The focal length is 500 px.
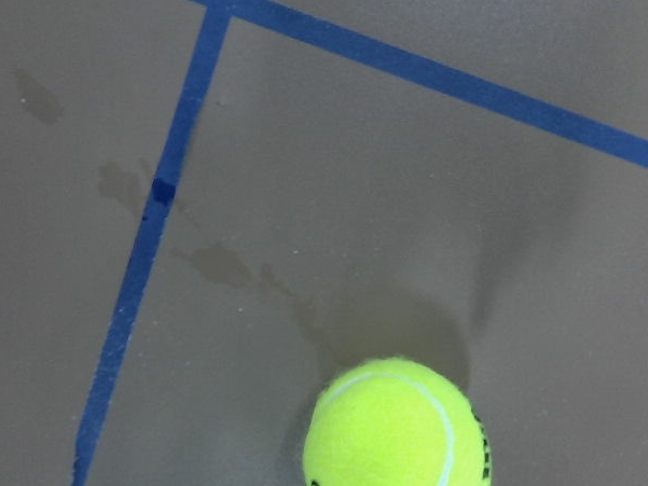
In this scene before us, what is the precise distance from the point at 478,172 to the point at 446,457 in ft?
0.358

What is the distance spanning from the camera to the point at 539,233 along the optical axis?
205mm

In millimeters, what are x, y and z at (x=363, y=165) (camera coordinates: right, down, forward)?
(16, -32, 202)

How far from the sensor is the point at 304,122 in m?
0.200

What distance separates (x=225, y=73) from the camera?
19.8cm

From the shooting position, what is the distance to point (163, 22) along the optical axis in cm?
19.6

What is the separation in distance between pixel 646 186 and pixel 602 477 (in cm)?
13.2

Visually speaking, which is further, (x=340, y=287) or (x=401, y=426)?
(x=340, y=287)

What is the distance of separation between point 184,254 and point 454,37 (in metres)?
0.140

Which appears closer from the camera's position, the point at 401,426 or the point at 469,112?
the point at 401,426

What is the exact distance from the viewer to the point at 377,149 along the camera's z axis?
0.660 feet

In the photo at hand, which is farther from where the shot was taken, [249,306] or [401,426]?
[249,306]

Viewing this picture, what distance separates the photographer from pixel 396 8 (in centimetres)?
19.2

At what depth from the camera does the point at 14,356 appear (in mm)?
221

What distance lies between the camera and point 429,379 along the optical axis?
0.177 meters

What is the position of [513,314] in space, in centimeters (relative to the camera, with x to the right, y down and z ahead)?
(8.1, 3.0, 21.1)

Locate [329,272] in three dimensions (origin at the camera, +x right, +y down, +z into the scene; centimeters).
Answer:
(0.2, 1.2, 21.0)

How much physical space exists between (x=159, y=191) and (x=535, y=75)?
15.8 cm

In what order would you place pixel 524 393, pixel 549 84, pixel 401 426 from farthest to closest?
pixel 524 393, pixel 549 84, pixel 401 426

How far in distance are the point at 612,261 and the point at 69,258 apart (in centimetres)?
22.9

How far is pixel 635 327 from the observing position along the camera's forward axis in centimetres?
21.0

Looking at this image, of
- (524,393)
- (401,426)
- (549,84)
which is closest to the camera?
(401,426)

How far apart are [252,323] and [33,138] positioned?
118 millimetres
